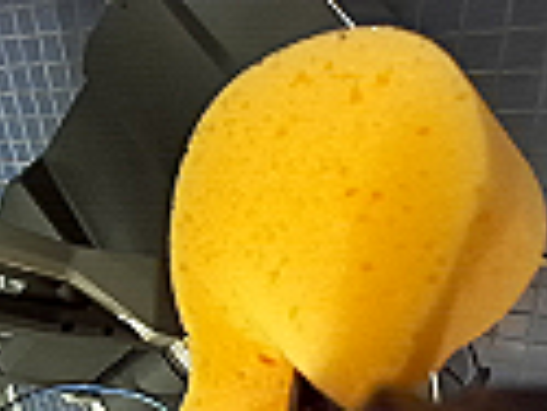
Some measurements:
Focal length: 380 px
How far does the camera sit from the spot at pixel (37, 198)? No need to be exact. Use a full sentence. The camera is separated from the spot at pixel (37, 198) by 50 cm.
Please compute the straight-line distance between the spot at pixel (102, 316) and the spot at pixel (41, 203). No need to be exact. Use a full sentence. Measured in 3D, the distance from the spot at pixel (102, 316) to the spot at pixel (41, 203) is 28 cm.
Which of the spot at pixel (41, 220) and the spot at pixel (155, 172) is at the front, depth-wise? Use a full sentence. Of the two, the spot at pixel (41, 220) and the spot at pixel (155, 172), the one nearest the camera is the spot at pixel (155, 172).
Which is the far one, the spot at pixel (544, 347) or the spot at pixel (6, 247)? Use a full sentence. As for the spot at pixel (544, 347) and the spot at pixel (6, 247), the farther away is the spot at pixel (544, 347).
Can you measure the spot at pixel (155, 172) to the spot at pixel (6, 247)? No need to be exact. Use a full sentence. Measured point to point, the spot at pixel (155, 172) and the spot at pixel (6, 247) are 17 cm apart.
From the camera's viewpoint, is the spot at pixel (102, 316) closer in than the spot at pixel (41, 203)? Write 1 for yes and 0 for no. 1
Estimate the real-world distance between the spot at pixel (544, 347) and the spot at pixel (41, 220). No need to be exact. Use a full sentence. The estimated distance from the spot at pixel (41, 220) to the spot at pixel (544, 347) is 77 cm.
